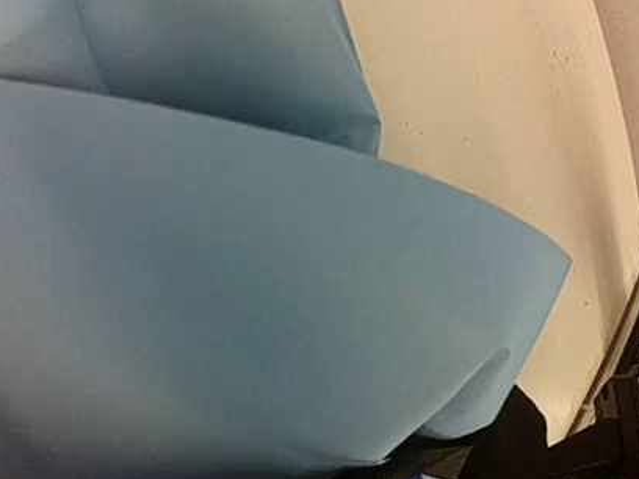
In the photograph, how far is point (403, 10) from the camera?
10.37 inches

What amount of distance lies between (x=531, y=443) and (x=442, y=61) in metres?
0.222

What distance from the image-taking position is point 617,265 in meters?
0.498

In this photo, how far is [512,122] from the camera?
34.0 cm

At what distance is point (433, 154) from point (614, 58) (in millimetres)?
386

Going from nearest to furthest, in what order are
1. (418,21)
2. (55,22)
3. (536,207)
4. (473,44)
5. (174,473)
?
(174,473) < (55,22) < (418,21) < (473,44) < (536,207)

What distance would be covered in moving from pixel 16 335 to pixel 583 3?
537 millimetres

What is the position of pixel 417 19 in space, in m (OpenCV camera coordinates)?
(0.053, -0.120, 0.272)

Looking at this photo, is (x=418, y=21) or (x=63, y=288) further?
(x=418, y=21)

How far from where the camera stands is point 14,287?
0.122 m

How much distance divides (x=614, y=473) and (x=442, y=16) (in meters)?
0.257

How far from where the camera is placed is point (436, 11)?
0.929 feet

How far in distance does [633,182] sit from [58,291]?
60.2 centimetres

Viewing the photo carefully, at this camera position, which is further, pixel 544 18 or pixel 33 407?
pixel 544 18

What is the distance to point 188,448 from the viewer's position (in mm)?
114

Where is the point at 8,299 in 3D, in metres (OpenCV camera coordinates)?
(-0.080, 0.016, 0.121)

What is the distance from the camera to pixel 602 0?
48.2 cm

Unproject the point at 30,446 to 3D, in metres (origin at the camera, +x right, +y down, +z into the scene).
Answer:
(-0.074, 0.053, 0.116)

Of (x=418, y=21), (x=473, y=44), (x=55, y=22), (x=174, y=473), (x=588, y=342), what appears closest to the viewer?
(x=174, y=473)

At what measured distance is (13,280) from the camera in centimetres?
12.3

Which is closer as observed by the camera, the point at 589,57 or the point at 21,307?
the point at 21,307

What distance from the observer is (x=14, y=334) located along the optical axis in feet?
0.393

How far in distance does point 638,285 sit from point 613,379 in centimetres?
41.5
